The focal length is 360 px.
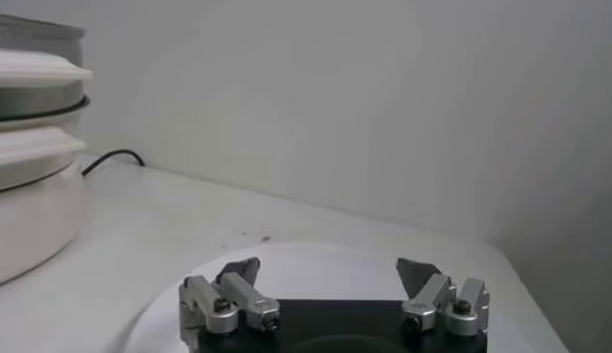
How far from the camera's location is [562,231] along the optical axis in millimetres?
544

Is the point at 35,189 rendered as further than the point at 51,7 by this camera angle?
No

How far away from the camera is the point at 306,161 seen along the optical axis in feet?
1.951

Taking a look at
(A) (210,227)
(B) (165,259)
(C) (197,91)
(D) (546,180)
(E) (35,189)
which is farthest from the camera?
(C) (197,91)

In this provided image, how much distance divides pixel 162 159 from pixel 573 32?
0.656 metres

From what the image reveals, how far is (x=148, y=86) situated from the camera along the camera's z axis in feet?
2.024

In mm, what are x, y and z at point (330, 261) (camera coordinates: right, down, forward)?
(29, 99, 420)

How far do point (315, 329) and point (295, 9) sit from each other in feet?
1.636

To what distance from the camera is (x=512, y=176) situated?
53.8 cm

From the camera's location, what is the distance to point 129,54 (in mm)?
609

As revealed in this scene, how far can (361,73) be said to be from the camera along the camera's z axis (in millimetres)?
541

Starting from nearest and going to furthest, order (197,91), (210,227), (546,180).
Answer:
(210,227)
(546,180)
(197,91)

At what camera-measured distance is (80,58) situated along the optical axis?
354 mm

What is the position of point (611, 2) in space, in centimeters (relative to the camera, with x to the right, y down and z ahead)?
(39.3, -22.3, 45.7)

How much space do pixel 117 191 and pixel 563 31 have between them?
0.662 m

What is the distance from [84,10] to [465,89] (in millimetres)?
624

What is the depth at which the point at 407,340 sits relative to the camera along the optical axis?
138 mm

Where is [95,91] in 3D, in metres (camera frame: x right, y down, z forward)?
(-0.370, -0.149, 0.640)

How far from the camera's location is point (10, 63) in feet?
0.812

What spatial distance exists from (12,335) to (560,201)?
0.662 metres

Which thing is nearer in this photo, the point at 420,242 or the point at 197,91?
the point at 420,242

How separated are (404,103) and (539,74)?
185 mm

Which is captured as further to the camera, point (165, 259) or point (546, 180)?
point (546, 180)
